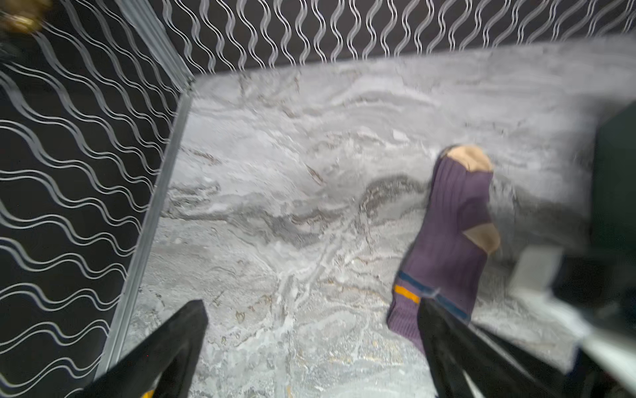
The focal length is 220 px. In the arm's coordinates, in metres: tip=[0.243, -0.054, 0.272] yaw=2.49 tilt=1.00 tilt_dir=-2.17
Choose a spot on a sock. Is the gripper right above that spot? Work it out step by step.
Sock: pixel (458, 236)
Where the gripper would land: (324, 325)
Gap right in the picture ~ 0.218 m
Gap up in the picture ~ 0.113 m
Picture right, in the arm's axes = (cos(yaw), sin(yaw)) = (cos(2.49), sin(2.49)) = (-0.795, 0.606)
Picture up, in the arm's axes = (-sin(yaw), cos(yaw)) = (-0.606, -0.795)
Move = gap right * picture right + gap up * picture up = 0.218 * (-0.795, 0.606) + 0.113 * (-0.606, -0.795) = (-0.242, 0.042) m
New position = tip + move = (0.243, -0.054) + (-0.242, 0.042) = (0.001, -0.012) m
Length of the move = sqrt((-0.242)**2 + 0.042**2) = 0.246 m
Lined up (within 0.02 m)? 0.246 >= 0.02, so no
